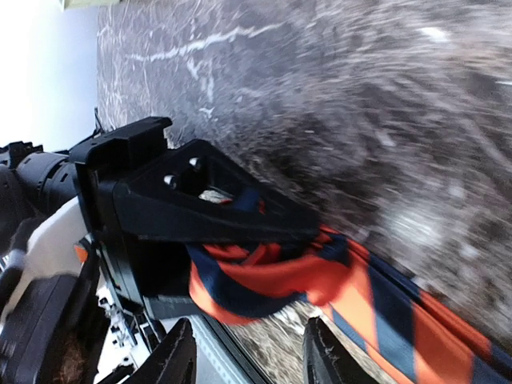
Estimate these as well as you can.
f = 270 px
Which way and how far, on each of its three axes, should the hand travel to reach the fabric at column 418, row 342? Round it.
right: 7 cm, down: 0 cm and back: 1 cm

